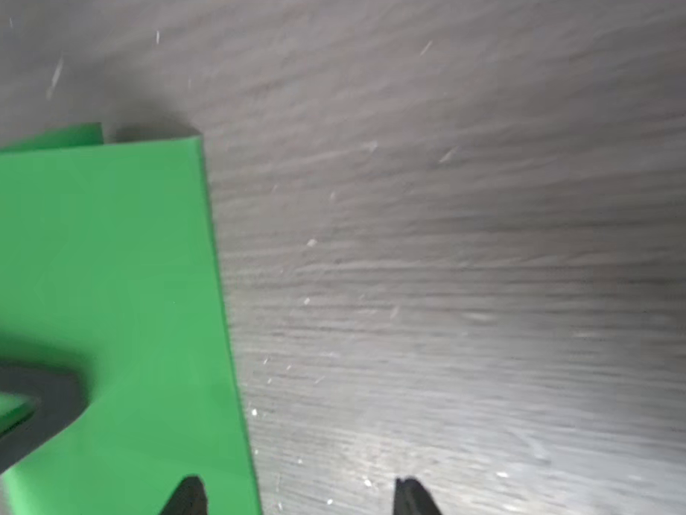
how much farther is the spot at pixel <30, 196> compared to the spot at pixel <669, 393>
Use metres.
0.050 m
how much farther is the spot at pixel <270, 366> compared to the spot at pixel <419, 299>
Use metres.
0.033 m
Depth estimate for the spot at pixel <362, 212>, please. Use metres.
0.163 m
Let me know the depth of the spot at pixel <264, 297>. Use metres.
0.188 m
Find the depth of the spot at pixel <310, 270>. Use metres.
0.176 m
